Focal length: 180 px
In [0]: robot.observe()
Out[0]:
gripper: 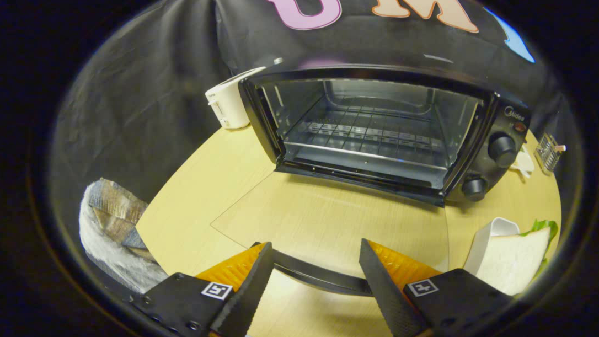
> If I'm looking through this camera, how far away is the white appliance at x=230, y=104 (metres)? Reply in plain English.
The white appliance at x=230, y=104 sits about 0.467 meters away.
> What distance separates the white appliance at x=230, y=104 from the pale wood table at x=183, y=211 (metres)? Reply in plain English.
Around 0.348 meters, point to point.
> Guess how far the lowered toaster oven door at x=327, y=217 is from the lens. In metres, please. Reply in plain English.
The camera is 0.242 meters from the lowered toaster oven door at x=327, y=217.
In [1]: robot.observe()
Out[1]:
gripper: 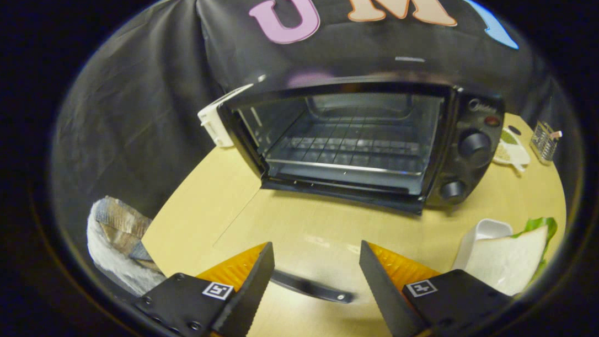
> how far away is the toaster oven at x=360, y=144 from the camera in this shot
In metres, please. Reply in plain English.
Its depth is about 0.296 meters.
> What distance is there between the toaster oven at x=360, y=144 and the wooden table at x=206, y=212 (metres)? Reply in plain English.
Just about 0.354 meters.
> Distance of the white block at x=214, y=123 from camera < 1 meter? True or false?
True.
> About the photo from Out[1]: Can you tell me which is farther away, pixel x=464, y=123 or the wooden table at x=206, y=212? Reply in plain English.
The more distant is the wooden table at x=206, y=212.
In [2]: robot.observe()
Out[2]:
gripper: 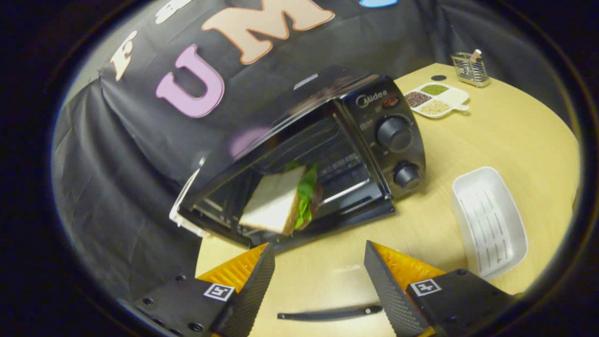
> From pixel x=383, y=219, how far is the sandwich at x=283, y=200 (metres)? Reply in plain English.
Estimated: 0.146 meters.
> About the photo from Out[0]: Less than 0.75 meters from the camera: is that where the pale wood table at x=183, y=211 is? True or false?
True.
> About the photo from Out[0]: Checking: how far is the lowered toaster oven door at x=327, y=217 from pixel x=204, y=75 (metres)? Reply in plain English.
About 0.819 meters apart.
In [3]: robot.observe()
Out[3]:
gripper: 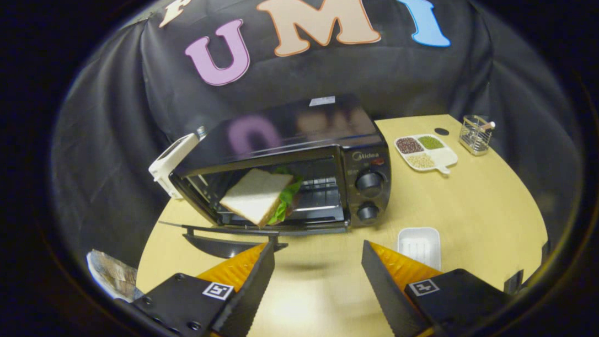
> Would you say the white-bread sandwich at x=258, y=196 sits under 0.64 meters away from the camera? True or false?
True.
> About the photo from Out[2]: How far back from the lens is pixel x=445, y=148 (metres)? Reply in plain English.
Its depth is about 0.238 meters.
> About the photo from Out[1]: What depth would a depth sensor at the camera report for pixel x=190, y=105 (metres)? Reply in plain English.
It's roughly 0.663 meters from the lens.
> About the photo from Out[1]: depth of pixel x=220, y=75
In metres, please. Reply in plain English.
About 0.749 meters.
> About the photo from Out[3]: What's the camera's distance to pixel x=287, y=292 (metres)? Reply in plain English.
Roughly 0.227 meters from the viewpoint.
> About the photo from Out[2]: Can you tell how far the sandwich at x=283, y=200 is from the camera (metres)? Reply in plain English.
Around 0.218 meters.
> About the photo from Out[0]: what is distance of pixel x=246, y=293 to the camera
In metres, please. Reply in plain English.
Its depth is about 0.071 meters.
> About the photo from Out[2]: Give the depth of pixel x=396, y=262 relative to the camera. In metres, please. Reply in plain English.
About 0.090 meters from the camera.
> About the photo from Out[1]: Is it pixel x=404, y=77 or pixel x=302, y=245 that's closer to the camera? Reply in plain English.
Pixel x=404, y=77, it seems.
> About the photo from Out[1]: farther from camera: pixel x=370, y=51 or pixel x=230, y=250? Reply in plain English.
That's pixel x=370, y=51.
